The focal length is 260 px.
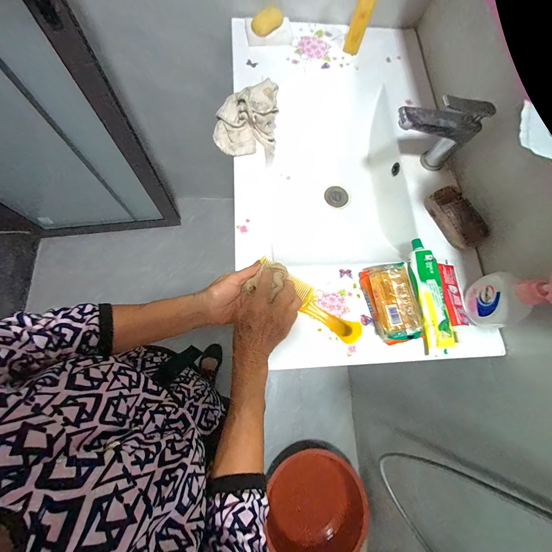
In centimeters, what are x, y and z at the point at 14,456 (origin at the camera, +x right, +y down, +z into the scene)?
(-16.5, 11.4, 16.7)

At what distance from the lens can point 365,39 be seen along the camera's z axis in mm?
649

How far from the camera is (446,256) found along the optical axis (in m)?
0.505

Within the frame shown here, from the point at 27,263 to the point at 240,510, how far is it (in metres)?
1.554

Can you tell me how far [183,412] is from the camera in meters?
0.322

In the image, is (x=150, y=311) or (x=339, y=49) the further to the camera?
(x=339, y=49)

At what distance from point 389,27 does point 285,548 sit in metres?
1.676

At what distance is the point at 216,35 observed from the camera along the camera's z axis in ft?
2.385

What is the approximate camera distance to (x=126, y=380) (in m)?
0.288

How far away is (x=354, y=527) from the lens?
0.948 meters

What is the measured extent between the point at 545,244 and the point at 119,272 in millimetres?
1508

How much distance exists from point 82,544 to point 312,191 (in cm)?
66.8

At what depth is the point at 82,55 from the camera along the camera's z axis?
0.679 meters

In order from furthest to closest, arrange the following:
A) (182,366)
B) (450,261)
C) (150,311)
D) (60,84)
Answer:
1. (60,84)
2. (450,261)
3. (182,366)
4. (150,311)

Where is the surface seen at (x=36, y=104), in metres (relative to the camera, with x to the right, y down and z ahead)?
(-0.705, -0.504, 0.779)

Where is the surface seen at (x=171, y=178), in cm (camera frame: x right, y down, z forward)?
(-46.7, -43.8, 118.5)

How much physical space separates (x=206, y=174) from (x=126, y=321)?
1028mm

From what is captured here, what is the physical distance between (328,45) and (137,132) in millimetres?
715

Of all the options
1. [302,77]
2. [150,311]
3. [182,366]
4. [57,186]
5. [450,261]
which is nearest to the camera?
[150,311]

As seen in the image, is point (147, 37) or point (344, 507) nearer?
point (147, 37)

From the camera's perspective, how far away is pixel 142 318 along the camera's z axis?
349mm

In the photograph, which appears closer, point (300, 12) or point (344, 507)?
point (300, 12)

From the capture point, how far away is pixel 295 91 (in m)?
0.640
